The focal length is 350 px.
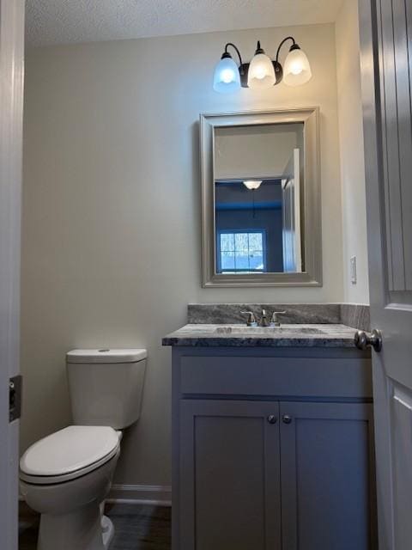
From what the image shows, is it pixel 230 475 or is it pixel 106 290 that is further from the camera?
pixel 106 290

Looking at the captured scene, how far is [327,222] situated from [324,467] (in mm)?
1126

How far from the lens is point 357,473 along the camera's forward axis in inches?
44.6

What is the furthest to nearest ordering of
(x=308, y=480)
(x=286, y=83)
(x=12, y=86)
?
(x=286, y=83)
(x=308, y=480)
(x=12, y=86)

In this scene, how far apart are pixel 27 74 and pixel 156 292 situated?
4.72ft

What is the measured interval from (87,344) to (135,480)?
0.75 m

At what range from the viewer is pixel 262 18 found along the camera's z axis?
177 cm

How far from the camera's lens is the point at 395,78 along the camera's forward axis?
0.78m

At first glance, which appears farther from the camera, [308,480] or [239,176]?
[239,176]

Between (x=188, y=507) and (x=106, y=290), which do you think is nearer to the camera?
(x=188, y=507)

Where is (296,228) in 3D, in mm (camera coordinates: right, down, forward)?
(462, -239, 1772)

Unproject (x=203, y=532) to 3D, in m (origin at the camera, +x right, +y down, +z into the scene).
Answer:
(-0.01, 0.87, 1.18)

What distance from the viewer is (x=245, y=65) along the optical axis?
1781 millimetres

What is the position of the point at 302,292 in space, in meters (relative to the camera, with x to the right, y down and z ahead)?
(0.49, 0.09, 1.77)

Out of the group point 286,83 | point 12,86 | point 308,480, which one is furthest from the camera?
point 286,83

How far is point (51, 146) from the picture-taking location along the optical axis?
1938 mm

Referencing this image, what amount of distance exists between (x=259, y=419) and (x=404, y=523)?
487 millimetres

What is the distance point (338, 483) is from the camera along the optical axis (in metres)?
1.13

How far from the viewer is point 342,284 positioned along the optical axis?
68.9 inches

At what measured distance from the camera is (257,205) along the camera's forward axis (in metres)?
1.78

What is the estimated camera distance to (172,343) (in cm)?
123

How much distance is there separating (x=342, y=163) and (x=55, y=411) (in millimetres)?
1976

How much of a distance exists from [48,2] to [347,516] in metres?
2.48
